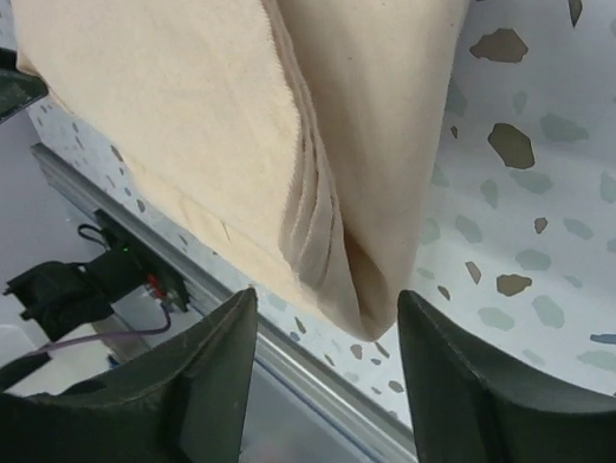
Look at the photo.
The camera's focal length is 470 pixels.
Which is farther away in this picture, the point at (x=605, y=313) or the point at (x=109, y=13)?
the point at (x=109, y=13)
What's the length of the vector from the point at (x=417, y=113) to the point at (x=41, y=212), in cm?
83.8 centimeters
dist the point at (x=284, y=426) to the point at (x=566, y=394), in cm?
59.1 centimeters
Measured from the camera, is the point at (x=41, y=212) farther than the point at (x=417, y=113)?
yes
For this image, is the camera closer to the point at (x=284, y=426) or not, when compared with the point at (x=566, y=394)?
no
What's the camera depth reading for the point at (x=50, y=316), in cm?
53.8 centimeters
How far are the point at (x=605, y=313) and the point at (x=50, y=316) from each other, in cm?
55.0 centimeters
